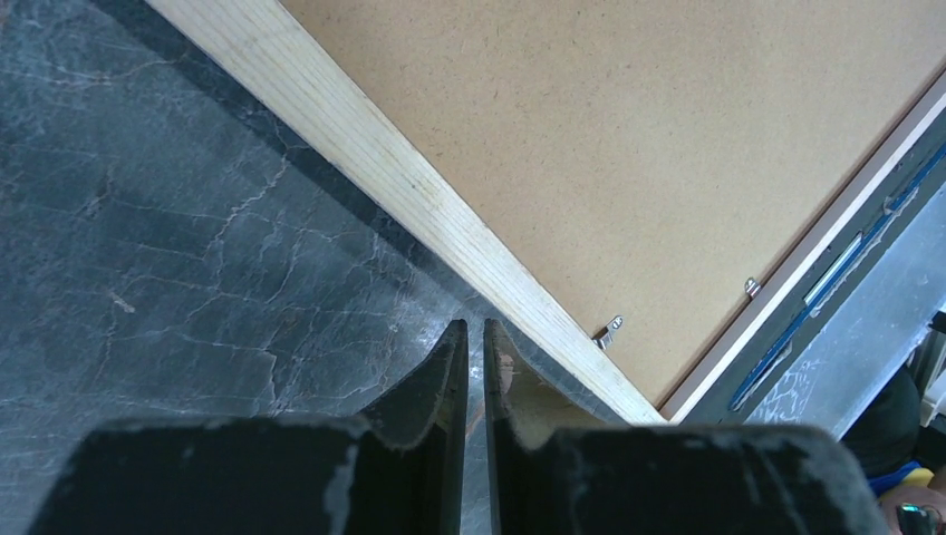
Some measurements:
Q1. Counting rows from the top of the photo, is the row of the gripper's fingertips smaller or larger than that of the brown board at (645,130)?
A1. The row number is larger for the gripper's fingertips.

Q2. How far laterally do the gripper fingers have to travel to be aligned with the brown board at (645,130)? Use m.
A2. The lateral move that lines the hand up with the brown board at (645,130) is 0.058 m to the right.

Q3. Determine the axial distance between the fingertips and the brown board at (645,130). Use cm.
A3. The fingertips would come level with the brown board at (645,130) after a forward move of 5.9 cm.

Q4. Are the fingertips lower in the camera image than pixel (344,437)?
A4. No.

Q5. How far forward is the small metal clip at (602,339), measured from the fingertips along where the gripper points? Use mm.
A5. Measured along the approach axis, the fingertips are short of the small metal clip at (602,339) by 27 mm.

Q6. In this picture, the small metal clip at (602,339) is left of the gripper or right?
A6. For alignment with the small metal clip at (602,339), the direction of travel is right.

